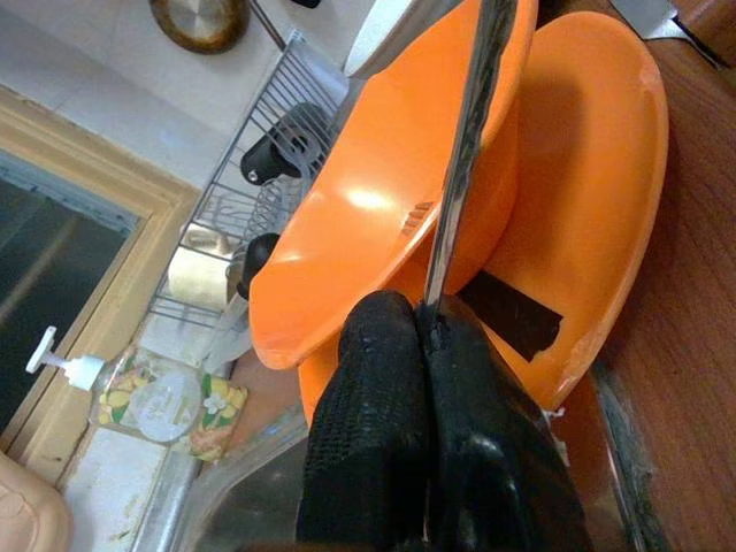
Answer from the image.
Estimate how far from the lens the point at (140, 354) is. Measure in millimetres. ~425mm
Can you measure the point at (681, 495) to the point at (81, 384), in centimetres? ~45.3cm
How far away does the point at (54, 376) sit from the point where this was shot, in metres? ~0.528m
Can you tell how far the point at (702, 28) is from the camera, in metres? ~0.182m
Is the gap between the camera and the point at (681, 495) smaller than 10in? Yes
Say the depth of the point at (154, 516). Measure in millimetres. ~467mm
